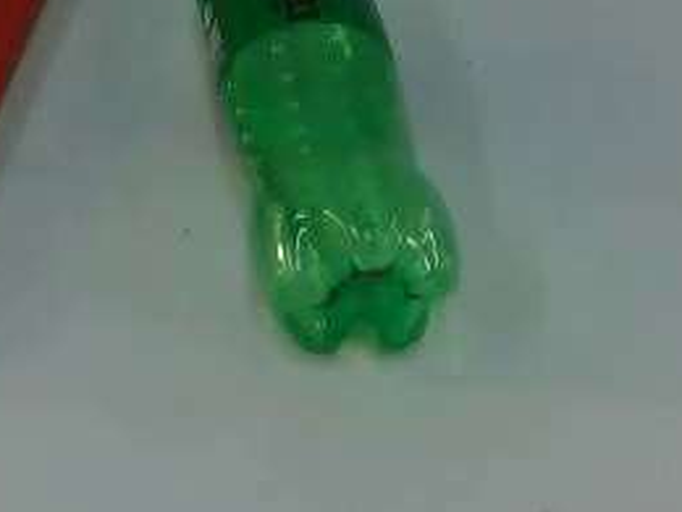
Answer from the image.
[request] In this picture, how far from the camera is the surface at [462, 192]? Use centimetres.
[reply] 54.6 centimetres
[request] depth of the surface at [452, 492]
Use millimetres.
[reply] 463 millimetres
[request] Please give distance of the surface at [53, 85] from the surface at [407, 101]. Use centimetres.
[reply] 12.8 centimetres
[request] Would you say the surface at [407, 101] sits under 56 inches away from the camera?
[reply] yep
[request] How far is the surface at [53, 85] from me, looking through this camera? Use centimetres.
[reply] 57.7 centimetres
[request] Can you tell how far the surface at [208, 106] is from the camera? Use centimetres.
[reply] 57.1 centimetres
